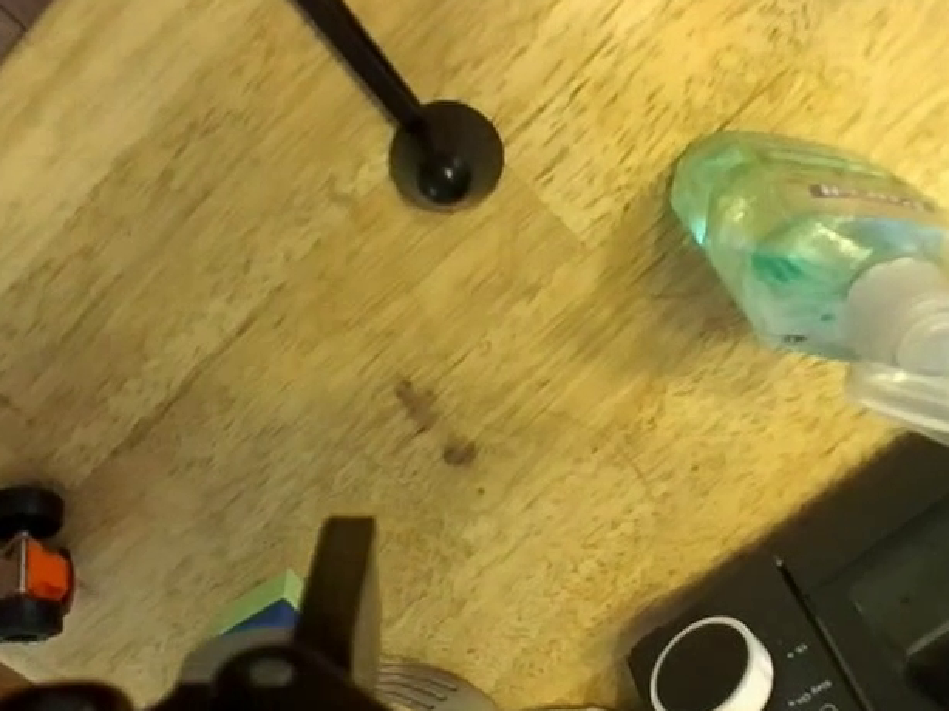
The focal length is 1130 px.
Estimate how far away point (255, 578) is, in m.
0.456
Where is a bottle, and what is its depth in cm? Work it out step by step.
Position in the image: (869, 286)
Opposite edges: (824, 357), (930, 201)
Apparent size = √((930 − 824)² + (357 − 201)²) = 189 px
True size ≈ 4.9 cm
Distance from the camera = focal length × true size / apparent size = 1130 × 4.9 / 189 = 29.3 cm
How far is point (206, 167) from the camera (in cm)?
38.1
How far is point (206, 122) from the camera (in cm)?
37.5
